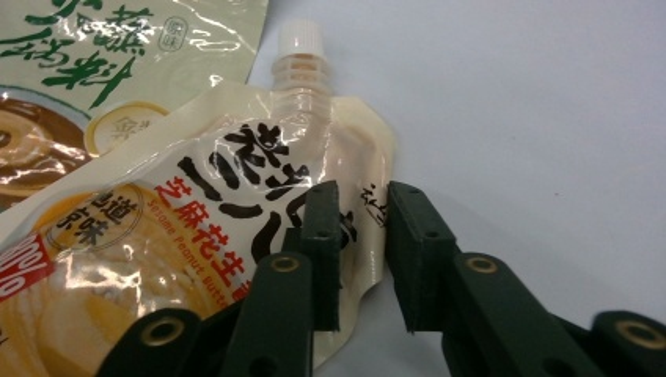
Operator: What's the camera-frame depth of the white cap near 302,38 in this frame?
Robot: around 4.7 inches
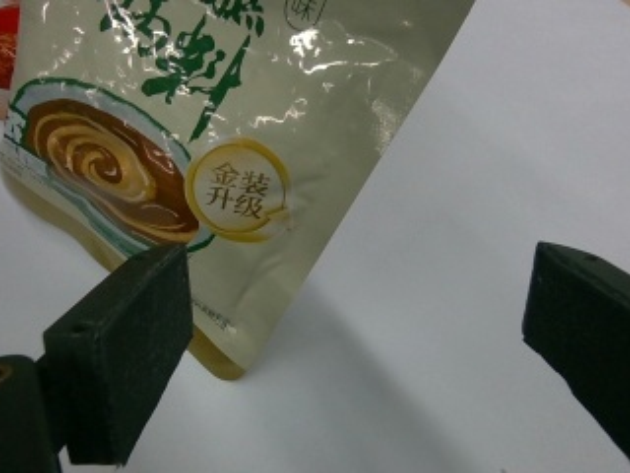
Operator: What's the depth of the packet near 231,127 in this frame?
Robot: around 4.5 inches
